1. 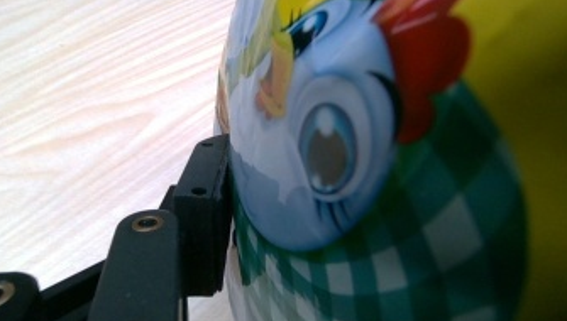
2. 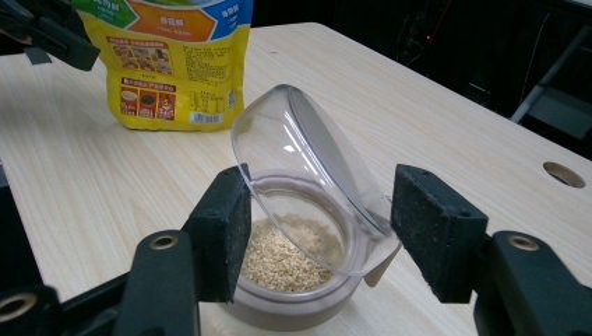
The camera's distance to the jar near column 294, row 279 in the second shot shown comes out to 150 millimeters.
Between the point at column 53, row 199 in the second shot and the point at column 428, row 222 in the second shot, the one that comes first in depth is the point at column 428, row 222 in the second shot.
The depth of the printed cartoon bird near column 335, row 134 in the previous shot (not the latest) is 60 millimeters.
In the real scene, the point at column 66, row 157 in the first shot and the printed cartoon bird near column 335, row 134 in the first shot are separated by 170 millimeters, point to point.
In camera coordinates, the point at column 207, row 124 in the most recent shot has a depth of 325 millimeters.
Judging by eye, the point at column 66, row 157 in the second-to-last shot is 182 millimeters from the camera.
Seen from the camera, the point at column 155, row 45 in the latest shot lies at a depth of 268 millimeters.
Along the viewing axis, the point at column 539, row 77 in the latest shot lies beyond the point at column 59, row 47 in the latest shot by 1382 millimeters.
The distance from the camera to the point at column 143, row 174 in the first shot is 180 millimeters.
